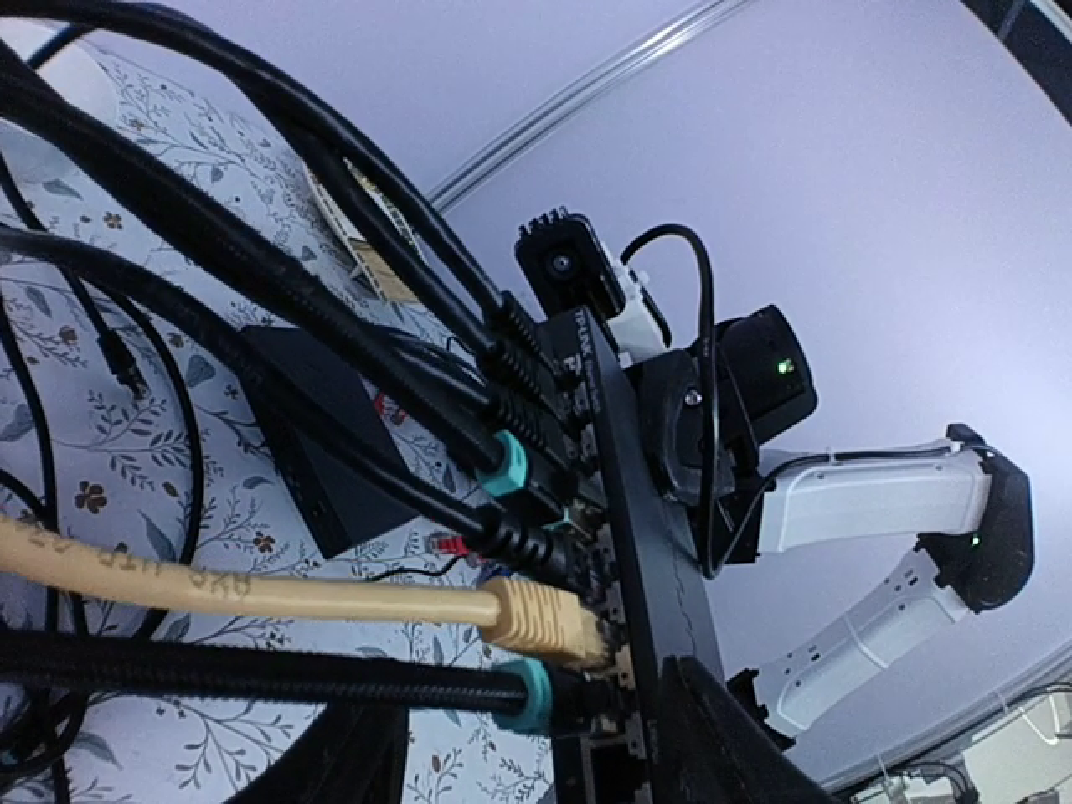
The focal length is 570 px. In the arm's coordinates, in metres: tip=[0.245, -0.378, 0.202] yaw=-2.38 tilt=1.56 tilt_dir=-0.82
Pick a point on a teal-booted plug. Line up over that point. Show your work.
Teal-booted plug: pixel (533, 719)
Going straight down, the gripper lands at: (532, 683)
Offset right in the image ≈ -0.005 m
Offset up in the image ≈ -0.012 m
Image right, in the arm's axes = (cos(yaw), sin(yaw)) = (cos(-2.38), sin(-2.38)) = (-0.724, -0.690)
Image up, in the arm's axes = (-sin(yaw), cos(yaw)) = (0.690, -0.724)
Move = offset right × image right + offset up × image up = -0.005 × (-0.724, -0.690) + (-0.012) × (0.690, -0.724) = (-0.005, 0.012) m
New position = tip + move = (0.245, -0.378) + (-0.005, 0.012) = (0.240, -0.366) m
Length of the move = √((-0.005)² + 0.012²) = 0.013 m
Lined up before the move (within 0.02 m)? 0.013 < 0.02, so yes
